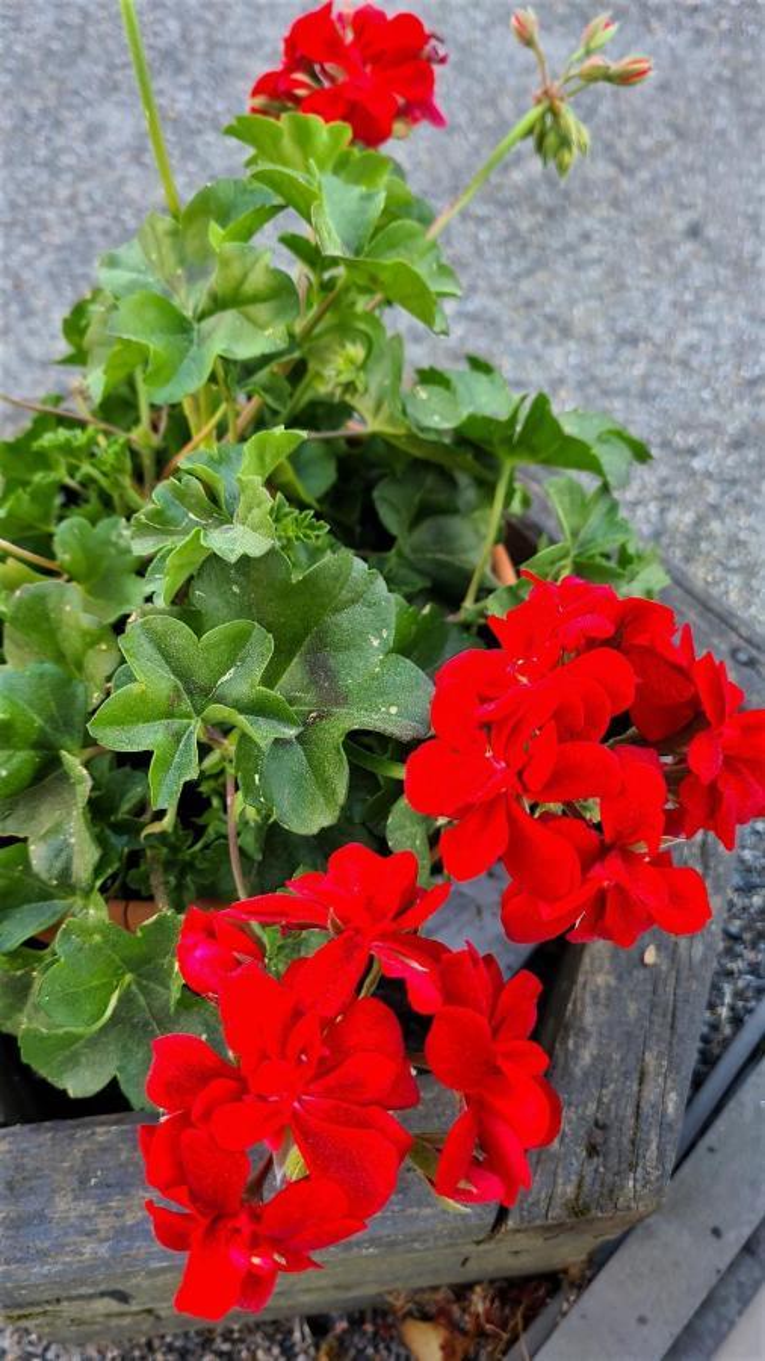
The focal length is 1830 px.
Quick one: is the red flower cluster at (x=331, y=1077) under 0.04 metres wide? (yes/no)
no
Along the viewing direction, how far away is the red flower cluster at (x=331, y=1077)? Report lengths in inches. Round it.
It's 14 inches away.
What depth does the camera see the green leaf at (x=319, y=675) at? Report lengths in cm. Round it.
It's 44 centimetres away.
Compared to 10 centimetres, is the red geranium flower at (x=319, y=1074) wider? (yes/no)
no
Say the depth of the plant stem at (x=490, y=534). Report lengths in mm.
527 millimetres, roughly.
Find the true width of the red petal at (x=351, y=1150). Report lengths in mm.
Probably around 16 millimetres.
